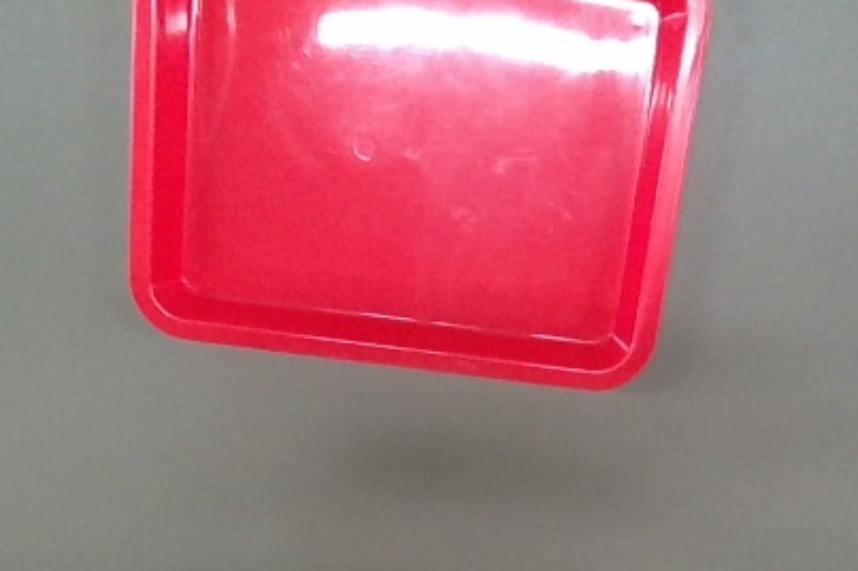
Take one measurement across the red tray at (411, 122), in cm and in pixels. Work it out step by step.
Actual size ≈ 33.0 cm
Opposite edges: (132, 104), (682, 175)
Size in the image = sqrt((682 - 132)^2 + (175 - 104)^2) = 555 px
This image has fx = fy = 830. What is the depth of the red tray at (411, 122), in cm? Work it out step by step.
Distance = focal length * actual size / size in the image = 830 * 33.0 / 555 = 49.4 cm
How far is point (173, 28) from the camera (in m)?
0.489
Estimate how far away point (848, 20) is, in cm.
49.8
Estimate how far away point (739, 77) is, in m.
0.508
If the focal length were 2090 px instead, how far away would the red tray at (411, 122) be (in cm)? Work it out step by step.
Distance = focal length * actual size / size in the image = 2090 * 33.0 / 555 = 124.3 cm
